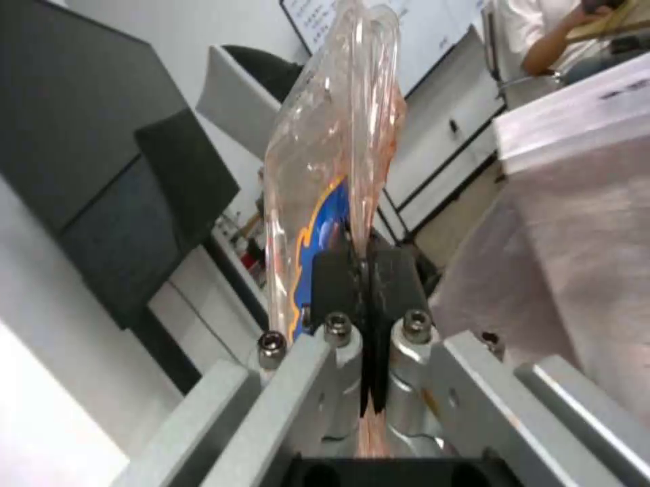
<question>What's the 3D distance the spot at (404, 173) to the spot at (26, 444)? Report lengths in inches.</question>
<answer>101.2 inches</answer>
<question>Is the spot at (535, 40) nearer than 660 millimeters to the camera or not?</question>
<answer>no</answer>
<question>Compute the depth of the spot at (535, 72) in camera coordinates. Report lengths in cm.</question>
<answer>145.2 centimeters</answer>
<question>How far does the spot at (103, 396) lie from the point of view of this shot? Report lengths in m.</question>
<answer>0.702 meters</answer>
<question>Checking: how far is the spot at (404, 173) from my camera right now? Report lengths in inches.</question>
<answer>109.1 inches</answer>
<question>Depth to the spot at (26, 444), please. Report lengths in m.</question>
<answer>0.666 meters</answer>
